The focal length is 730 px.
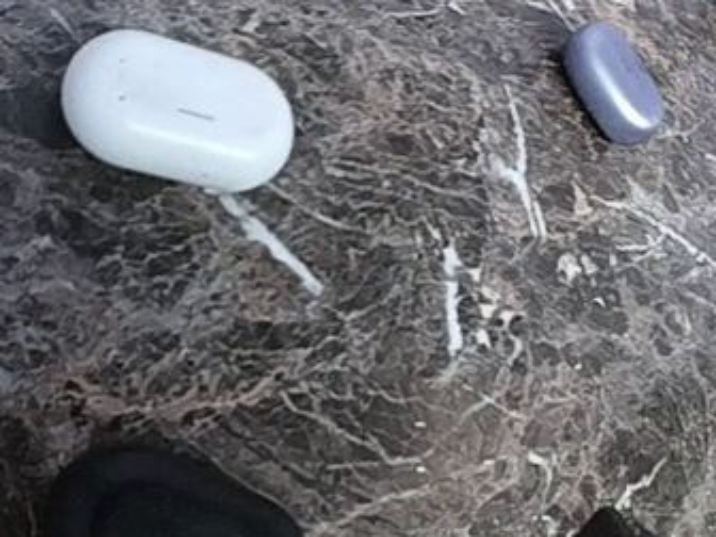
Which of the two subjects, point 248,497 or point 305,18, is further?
point 305,18

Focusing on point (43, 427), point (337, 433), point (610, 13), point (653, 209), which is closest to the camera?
point (43, 427)

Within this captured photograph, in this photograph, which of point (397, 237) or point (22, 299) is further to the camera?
point (397, 237)

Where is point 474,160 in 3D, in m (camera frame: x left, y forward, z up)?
(-0.045, 0.279, 0.041)

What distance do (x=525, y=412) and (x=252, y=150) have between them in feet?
0.449

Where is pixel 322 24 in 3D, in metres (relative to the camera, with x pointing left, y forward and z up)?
(0.012, 0.254, 0.088)

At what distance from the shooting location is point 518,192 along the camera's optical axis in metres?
0.290

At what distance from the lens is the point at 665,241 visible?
35.0cm

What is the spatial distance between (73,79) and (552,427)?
202 millimetres

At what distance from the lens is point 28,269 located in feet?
0.558

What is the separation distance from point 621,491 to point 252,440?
0.165 metres

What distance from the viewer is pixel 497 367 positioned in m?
0.255

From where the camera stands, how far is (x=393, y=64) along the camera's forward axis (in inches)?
10.60

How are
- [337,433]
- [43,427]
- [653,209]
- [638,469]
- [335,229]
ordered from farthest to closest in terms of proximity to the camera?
[653,209] > [638,469] > [335,229] > [337,433] > [43,427]

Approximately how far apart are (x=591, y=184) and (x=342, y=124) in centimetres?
13.8

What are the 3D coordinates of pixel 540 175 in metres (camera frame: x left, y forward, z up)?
(-0.077, 0.301, 0.038)

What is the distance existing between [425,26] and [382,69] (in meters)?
0.039

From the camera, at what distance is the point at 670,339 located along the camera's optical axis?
32.7 centimetres

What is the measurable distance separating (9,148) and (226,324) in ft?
0.250

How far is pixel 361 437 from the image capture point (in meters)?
0.214

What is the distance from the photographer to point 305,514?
196mm

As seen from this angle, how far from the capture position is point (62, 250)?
177 mm

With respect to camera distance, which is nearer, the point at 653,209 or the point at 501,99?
the point at 501,99
